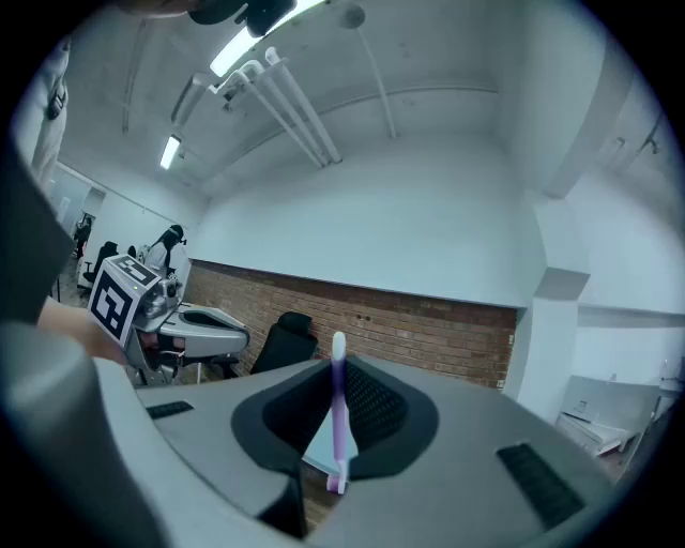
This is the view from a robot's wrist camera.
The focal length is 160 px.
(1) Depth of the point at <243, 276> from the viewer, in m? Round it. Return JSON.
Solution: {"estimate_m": 1.95}
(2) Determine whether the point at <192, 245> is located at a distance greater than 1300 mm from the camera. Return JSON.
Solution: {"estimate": true}
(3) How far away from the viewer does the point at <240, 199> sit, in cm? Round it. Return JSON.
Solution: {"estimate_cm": 247}
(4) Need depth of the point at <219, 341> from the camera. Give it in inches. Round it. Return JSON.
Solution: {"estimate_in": 6}
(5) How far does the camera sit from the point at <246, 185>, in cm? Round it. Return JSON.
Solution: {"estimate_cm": 254}
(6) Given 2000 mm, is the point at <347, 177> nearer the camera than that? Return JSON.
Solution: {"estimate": true}
